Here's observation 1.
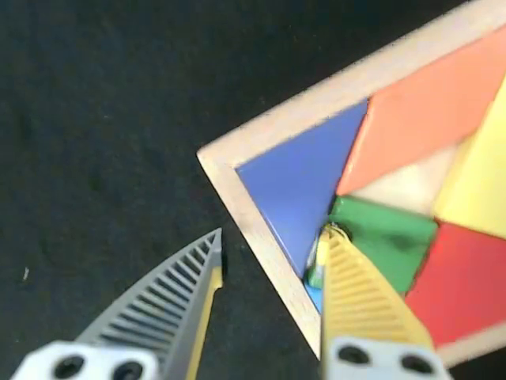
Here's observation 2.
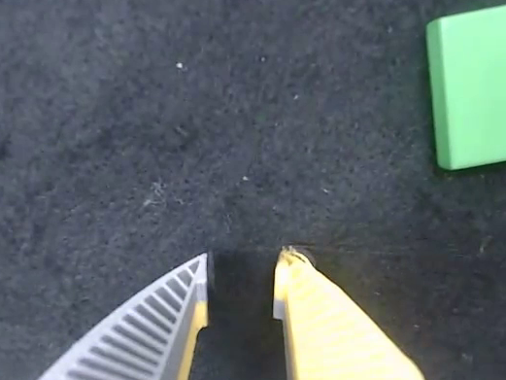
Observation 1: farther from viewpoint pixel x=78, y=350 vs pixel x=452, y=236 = pixel x=452, y=236
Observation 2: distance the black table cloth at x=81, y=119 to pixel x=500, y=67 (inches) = 3.9
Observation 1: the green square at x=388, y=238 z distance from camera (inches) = 4.9
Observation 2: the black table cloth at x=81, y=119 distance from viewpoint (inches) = 4.4
